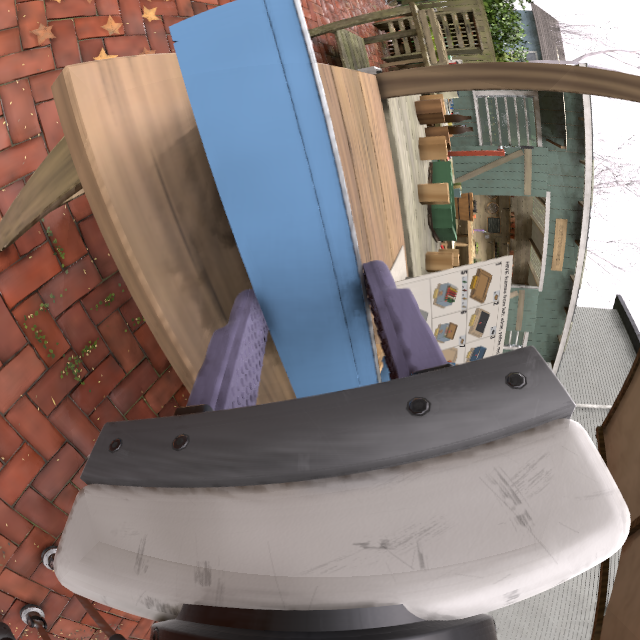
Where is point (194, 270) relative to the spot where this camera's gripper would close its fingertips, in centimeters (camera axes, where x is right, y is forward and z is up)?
(-8.8, 7.1, 2.3)

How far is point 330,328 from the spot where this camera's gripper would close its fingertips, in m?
0.018

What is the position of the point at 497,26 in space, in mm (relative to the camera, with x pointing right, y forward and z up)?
(4700, 5243, 7772)

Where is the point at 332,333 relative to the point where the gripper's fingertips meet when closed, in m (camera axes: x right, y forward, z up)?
(0.009, 0.002, -0.019)

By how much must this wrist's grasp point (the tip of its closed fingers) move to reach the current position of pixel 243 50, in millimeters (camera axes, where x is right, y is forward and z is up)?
(-24, -67, 82)

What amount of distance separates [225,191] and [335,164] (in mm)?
43

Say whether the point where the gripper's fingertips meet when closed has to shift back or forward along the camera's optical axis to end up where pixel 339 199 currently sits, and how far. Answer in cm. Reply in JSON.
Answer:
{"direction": "back", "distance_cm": 3.3}

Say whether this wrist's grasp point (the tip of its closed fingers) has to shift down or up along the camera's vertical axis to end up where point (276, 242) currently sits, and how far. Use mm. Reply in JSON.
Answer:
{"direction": "up", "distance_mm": 19}

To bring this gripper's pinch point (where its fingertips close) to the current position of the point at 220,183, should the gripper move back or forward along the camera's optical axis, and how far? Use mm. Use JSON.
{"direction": "back", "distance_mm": 38}

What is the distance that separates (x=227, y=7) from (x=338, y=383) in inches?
7.09

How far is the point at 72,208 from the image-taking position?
734 millimetres

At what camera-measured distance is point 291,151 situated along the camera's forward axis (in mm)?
108

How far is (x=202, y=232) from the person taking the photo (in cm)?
22.7

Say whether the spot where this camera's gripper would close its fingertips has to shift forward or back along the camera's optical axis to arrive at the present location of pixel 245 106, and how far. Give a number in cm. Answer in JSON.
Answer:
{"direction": "back", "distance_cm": 5.4}

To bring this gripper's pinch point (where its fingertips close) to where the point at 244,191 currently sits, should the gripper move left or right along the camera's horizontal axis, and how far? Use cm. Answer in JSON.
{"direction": "left", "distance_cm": 2.6}

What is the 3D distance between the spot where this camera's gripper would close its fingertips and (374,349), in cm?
4.1

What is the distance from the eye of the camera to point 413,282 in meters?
0.633

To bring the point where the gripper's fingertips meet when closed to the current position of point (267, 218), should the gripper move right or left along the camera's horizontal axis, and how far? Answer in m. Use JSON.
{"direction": "left", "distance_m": 0.018}

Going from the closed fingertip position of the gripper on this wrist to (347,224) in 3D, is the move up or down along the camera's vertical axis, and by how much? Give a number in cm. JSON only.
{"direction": "up", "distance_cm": 2.5}
